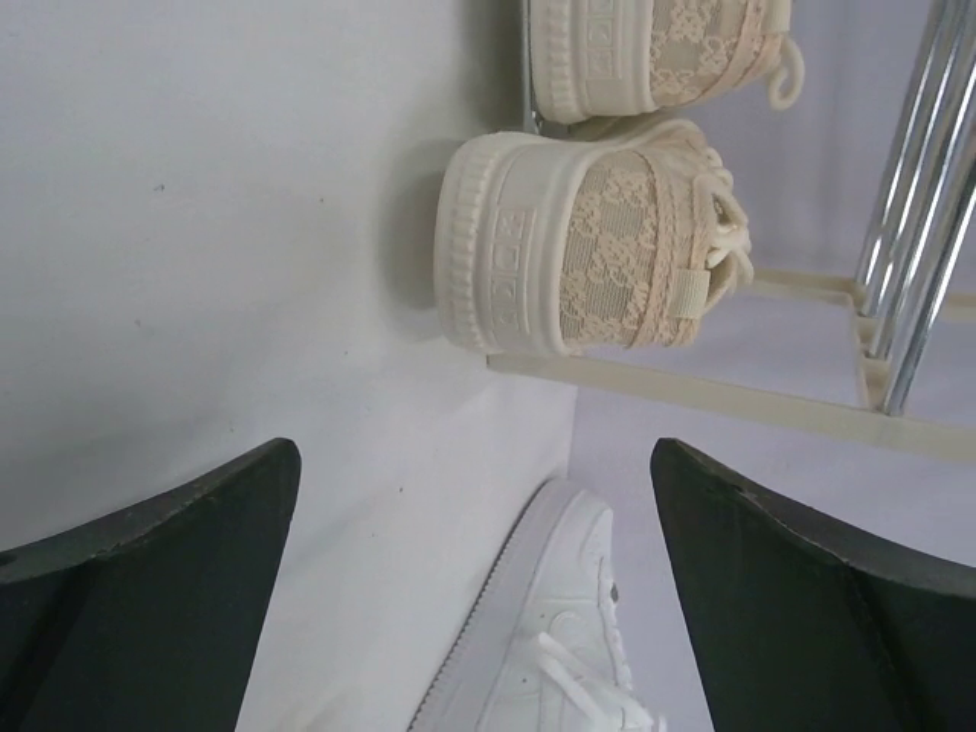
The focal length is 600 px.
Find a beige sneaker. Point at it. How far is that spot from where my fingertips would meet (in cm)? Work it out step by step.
Where the fingertips would meet: pixel (473, 452), depth ≈ 14.9 cm
Beige sneaker: pixel (574, 244), depth ≈ 18.5 cm
Forward = object depth - fingertip depth = 18.5 - 14.9 = 3.6 cm
Right of the fingertips ≈ 3.0 cm
Down from the fingertips ≈ -5.9 cm
Straight-line distance = sqrt(forward^2 + right^2 + down^2) = sqrt(3.6^2 + 3.0^2 + (-5.9)^2) = 7.5 cm
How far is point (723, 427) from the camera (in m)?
0.477
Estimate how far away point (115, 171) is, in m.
0.123
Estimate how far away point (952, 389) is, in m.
0.407
